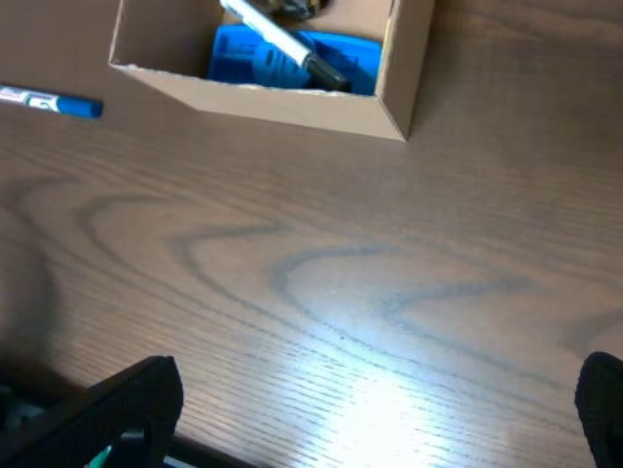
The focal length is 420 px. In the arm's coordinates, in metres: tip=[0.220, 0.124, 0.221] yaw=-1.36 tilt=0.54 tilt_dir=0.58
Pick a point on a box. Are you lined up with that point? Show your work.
Box: at (164, 31)
Going straight down, the gripper lands at: (441, 299)
Offset right in the picture ≈ -0.201 m
Offset up in the picture ≈ 0.201 m
Picture right, in the arm's axes = (cos(yaw), sin(yaw)) = (cos(-1.36), sin(-1.36)) = (0.209, -0.978)
Picture up, in the arm's axes = (-sin(yaw), cos(yaw)) = (0.978, 0.209)
Move = offset right × picture right + offset up × picture up = -0.201 × (0.209, -0.978) + 0.201 × (0.978, 0.209) = (0.155, 0.239) m
New position = tip + move = (0.220, 0.124) + (0.155, 0.239) = (0.375, 0.363) m
Length of the move = √(0.155² + 0.239²) = 0.285 m
Lined up (within 0.02 m)? 0.285 ≥ 0.02, so no
